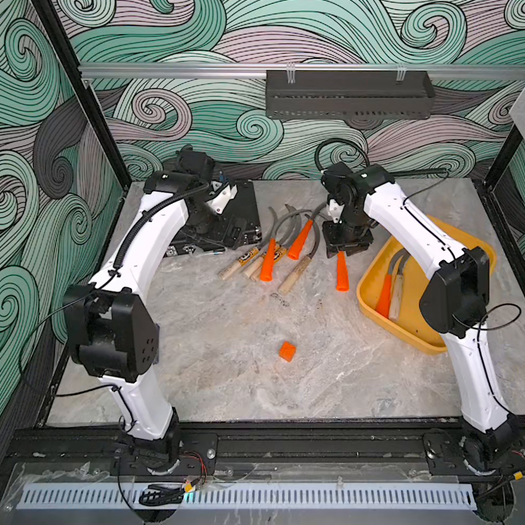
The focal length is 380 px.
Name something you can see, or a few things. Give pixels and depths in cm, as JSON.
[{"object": "small orange block", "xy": [287, 351], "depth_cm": 86.4}]
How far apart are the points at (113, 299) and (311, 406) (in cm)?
51.9
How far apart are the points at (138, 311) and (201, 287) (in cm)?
54.0
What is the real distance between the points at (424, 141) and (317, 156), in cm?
50.1
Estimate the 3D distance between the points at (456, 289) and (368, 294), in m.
0.43
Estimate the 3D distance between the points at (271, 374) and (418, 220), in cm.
48.7
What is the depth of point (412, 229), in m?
0.62
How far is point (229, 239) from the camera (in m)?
0.77
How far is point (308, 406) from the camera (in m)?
0.81
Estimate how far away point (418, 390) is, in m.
0.83
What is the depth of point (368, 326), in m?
0.93
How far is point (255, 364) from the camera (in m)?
0.87
